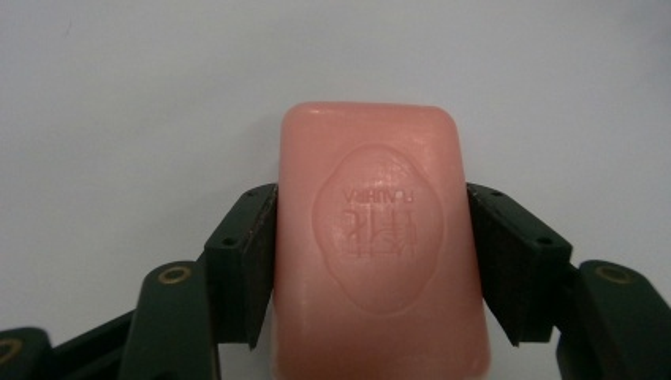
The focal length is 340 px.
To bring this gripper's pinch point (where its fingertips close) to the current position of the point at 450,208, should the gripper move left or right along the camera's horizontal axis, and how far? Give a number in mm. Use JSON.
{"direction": "right", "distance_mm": 19}

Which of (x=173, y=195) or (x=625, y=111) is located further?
(x=625, y=111)

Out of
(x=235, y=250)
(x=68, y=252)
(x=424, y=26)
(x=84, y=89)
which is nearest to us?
(x=235, y=250)

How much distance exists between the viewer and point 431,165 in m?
0.089

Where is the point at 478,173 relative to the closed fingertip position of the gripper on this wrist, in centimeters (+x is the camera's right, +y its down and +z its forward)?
(4.3, -1.4, 1.2)

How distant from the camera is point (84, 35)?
0.445 ft

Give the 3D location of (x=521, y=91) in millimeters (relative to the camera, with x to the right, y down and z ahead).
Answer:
(76, -40, 139)

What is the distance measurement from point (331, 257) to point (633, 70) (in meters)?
0.160

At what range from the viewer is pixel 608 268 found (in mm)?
66

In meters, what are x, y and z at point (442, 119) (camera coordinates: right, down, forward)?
(0.029, -0.019, 0.094)

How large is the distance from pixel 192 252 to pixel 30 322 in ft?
0.158

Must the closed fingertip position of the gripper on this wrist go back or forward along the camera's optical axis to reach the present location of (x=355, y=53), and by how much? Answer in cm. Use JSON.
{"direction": "forward", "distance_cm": 2.7}

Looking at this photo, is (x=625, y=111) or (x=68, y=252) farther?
(x=625, y=111)

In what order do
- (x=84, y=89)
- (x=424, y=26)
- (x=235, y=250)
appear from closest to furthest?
(x=235, y=250) < (x=84, y=89) < (x=424, y=26)

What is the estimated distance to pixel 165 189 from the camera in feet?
0.381

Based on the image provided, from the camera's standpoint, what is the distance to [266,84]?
0.133 meters

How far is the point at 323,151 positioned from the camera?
0.088 meters

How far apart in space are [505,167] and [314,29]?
3.72 inches

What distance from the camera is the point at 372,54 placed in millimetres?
141

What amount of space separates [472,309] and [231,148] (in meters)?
0.092

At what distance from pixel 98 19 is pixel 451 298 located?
0.166 metres

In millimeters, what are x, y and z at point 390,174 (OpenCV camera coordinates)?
(14, -4, 86)

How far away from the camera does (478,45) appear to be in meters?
0.146

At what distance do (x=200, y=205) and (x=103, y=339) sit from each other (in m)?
0.058

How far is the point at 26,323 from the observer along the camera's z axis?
0.100 m

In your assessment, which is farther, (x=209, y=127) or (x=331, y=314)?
(x=209, y=127)

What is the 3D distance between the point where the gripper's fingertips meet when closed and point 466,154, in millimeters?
46
